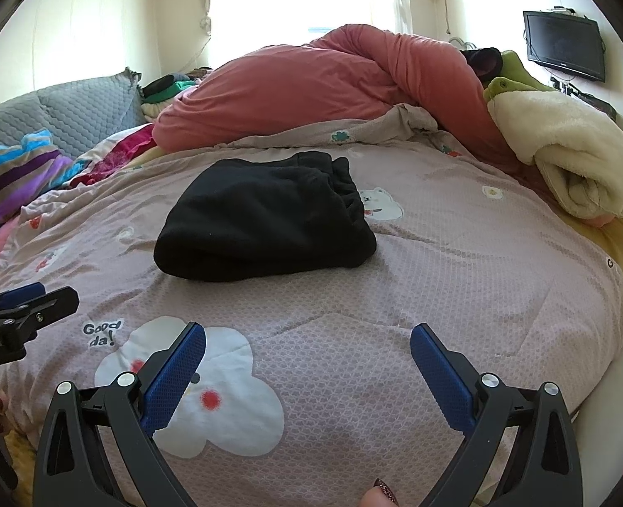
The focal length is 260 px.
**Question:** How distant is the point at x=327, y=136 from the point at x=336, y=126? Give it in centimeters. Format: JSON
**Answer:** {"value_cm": 3.2}

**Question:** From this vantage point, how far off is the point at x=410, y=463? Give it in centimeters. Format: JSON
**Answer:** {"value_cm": 9.2}

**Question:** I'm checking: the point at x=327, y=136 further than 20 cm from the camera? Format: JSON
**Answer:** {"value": true}

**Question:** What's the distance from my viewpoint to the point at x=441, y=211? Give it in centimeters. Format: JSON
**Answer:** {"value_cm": 28.3}

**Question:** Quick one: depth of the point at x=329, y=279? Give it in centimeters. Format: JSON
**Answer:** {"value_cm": 20.6}

